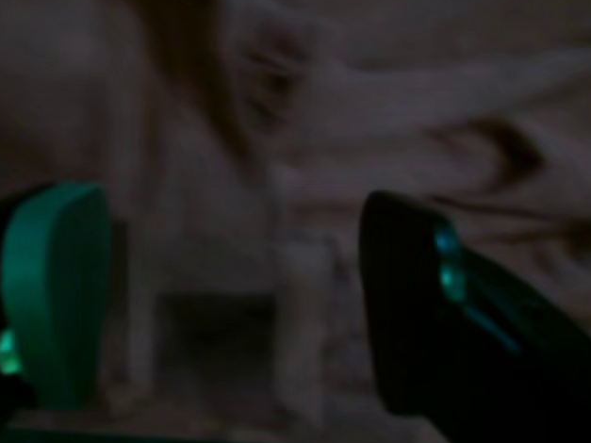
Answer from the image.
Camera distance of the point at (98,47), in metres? 0.163 m.
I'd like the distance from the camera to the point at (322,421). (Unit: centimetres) 17.0 cm.
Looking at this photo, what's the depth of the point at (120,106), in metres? 0.163 m.
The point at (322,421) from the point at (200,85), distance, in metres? 0.116 m.
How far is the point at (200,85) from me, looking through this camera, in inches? 6.5 in.
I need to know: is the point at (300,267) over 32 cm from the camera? No.
